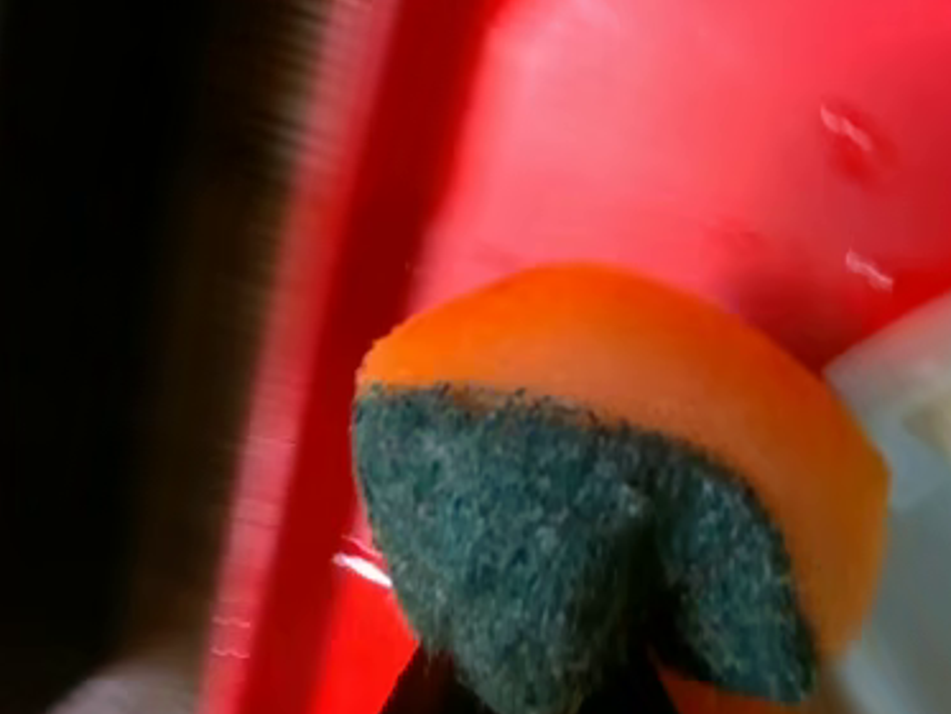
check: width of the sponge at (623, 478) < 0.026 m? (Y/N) N
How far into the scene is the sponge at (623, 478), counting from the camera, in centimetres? 7.0 cm
